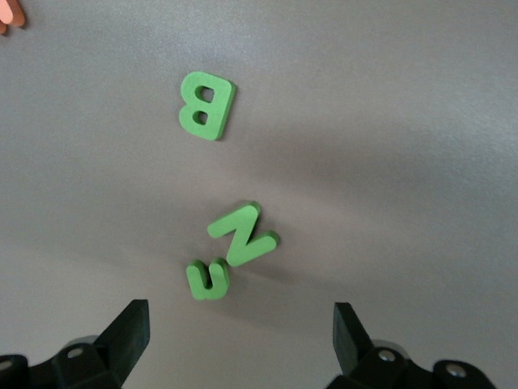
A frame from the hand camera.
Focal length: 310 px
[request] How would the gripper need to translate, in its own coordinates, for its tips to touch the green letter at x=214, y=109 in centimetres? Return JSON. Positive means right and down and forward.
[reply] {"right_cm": -1.3, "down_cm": -10.7, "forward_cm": 0.2}
